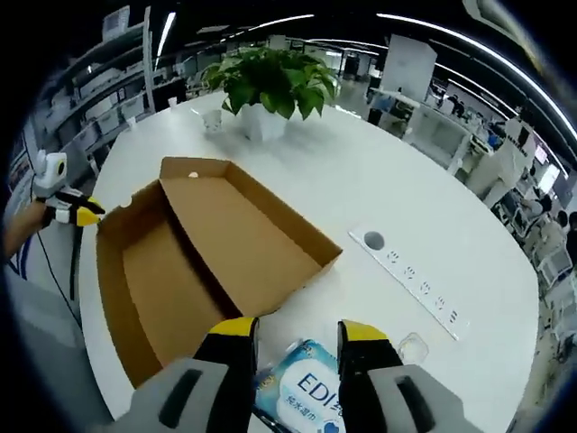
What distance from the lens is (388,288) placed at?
268mm

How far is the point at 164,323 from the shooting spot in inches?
7.85

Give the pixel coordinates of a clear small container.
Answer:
(410, 347)

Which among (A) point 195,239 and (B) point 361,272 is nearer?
(A) point 195,239

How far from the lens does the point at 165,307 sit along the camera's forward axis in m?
0.214

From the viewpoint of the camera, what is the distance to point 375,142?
0.607 metres

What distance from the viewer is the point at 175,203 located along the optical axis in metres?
0.228

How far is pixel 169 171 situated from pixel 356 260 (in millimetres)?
359

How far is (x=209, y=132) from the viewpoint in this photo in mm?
549

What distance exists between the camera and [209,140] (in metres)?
0.531

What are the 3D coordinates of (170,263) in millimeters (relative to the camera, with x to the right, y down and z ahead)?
(-208, 53, 259)

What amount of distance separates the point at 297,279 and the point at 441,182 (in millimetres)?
609

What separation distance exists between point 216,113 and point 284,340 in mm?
674

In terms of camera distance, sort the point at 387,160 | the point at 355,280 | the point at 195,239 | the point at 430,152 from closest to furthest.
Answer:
the point at 195,239, the point at 355,280, the point at 387,160, the point at 430,152

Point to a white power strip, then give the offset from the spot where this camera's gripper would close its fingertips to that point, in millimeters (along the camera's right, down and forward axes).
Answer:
[415, 284], offset (188, 35, 145)

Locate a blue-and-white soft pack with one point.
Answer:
(302, 397)

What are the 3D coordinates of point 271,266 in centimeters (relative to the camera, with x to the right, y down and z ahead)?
(-3.2, 4.2, 22.5)

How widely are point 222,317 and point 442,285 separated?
373 mm

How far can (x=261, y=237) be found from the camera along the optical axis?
26.7 centimetres

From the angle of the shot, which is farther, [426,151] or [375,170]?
[426,151]
